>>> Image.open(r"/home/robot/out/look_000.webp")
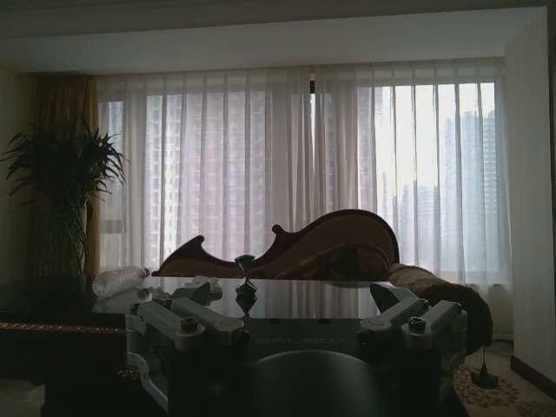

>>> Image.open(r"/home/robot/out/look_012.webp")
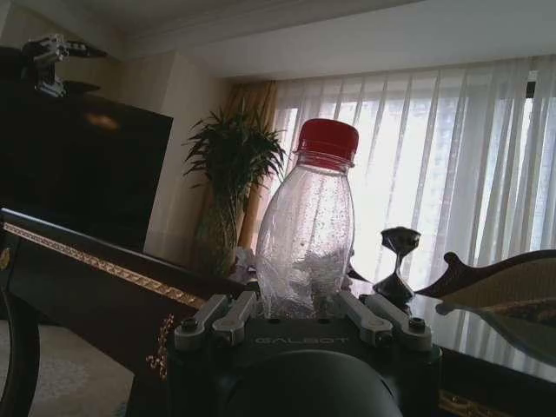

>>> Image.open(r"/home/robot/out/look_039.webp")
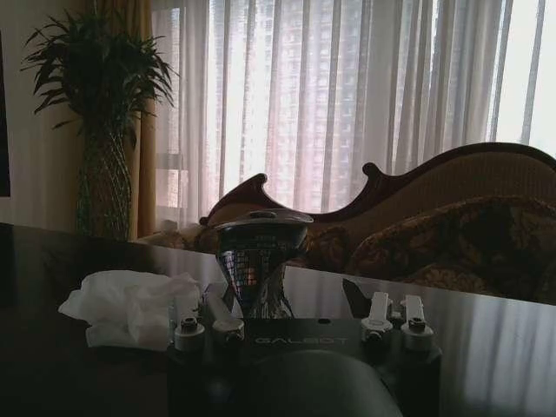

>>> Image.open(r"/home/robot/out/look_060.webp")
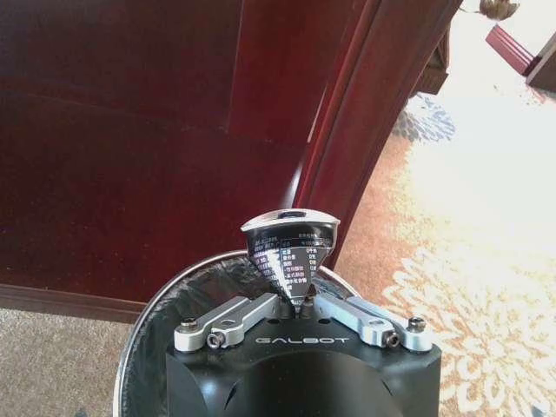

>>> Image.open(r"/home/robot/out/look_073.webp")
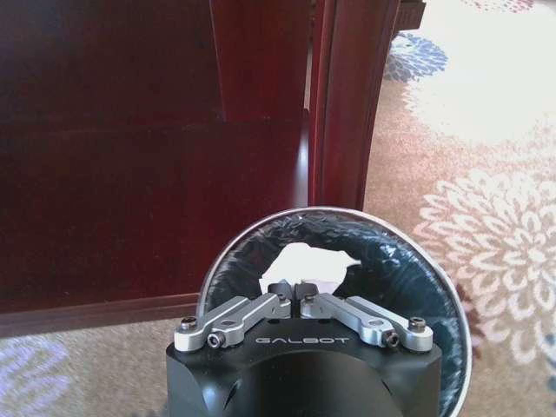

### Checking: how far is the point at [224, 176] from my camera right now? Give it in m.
0.7 m

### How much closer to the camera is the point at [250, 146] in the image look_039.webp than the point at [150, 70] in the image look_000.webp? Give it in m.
0.5 m

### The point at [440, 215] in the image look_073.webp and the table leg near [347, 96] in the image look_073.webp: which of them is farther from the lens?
the point at [440, 215] in the image look_073.webp

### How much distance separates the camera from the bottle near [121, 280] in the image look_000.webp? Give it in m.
0.9 m

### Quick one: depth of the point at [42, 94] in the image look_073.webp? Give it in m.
0.7 m

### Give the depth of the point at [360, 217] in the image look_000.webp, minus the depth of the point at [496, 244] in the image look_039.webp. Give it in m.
1.1 m

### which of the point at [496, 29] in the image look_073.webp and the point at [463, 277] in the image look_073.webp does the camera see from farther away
the point at [496, 29] in the image look_073.webp

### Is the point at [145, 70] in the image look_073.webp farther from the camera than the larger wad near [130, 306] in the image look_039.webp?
yes

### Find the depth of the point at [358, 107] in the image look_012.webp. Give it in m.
2.8 m

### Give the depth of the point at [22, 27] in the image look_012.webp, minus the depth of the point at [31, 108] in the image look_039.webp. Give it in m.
0.5 m

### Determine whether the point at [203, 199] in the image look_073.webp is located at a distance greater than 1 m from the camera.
no

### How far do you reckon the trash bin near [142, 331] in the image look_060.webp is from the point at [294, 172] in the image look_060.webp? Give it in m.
0.5 m

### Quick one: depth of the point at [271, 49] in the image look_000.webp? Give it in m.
2.5 m

